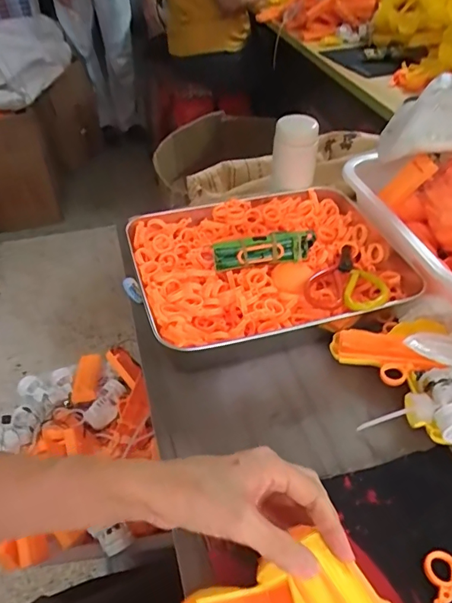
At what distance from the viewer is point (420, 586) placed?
341mm

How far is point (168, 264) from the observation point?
0.573 meters

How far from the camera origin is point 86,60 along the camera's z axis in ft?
7.031

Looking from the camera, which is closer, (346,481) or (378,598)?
(378,598)

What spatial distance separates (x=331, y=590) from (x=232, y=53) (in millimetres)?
1871

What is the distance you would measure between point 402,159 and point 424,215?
3.10 inches

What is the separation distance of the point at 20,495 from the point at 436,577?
0.983ft

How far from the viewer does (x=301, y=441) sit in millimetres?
426

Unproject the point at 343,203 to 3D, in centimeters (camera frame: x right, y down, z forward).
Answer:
(16.5, -13.7, 66.2)

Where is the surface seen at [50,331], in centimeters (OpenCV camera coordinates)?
(-58.3, 10.0, 156.7)

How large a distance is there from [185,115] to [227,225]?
1.215 m

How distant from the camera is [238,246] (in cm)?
54.9

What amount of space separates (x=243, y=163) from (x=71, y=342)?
2.898 ft

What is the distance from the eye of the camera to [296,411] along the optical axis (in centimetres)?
45.4

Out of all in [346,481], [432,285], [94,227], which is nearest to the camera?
[346,481]

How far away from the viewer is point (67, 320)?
1548mm

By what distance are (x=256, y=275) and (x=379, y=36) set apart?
119.4 centimetres

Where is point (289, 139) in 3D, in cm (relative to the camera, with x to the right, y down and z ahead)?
(8.3, -21.1, 61.7)

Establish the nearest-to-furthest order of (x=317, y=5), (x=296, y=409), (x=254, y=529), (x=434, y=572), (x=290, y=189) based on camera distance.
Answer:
(x=254, y=529)
(x=434, y=572)
(x=296, y=409)
(x=290, y=189)
(x=317, y=5)

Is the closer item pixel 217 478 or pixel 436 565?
pixel 217 478

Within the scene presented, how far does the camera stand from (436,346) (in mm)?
424

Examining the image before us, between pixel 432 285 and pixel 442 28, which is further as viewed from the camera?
pixel 442 28

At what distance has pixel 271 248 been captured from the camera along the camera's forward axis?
0.549 meters
